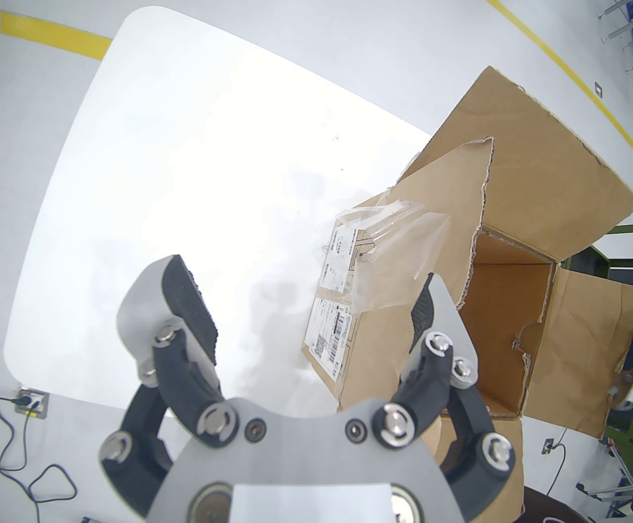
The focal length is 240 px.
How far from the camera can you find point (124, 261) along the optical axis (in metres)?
0.323

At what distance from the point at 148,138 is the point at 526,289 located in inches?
24.57

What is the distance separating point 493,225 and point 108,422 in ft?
1.905

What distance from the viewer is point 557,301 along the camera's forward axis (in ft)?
1.080

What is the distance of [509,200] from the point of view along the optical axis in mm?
240

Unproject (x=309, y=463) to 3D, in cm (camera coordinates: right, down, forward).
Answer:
(0.0, 4.8, 5.4)

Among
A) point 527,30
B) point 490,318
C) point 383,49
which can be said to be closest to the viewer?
point 490,318

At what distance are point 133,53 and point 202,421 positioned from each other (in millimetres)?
491

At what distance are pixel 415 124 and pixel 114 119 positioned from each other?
1.305 meters

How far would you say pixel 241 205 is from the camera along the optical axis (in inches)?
14.27

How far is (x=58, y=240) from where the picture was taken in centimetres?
30.0

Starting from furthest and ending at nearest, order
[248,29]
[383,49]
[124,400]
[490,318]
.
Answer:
[383,49] > [248,29] > [490,318] > [124,400]

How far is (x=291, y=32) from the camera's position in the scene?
994mm

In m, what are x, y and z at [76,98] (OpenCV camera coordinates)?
(-0.829, -0.591, 0.762)

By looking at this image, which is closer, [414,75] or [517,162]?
[517,162]

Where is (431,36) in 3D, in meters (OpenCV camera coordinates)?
(0.691, -1.263, 1.214)

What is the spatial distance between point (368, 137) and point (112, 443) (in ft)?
1.582

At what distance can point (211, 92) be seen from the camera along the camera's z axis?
347 millimetres

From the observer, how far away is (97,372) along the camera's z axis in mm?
315

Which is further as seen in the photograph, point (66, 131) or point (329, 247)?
point (66, 131)

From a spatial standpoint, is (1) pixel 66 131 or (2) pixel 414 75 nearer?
(1) pixel 66 131

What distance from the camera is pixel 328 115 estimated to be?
398mm

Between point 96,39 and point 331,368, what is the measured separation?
1.361 m
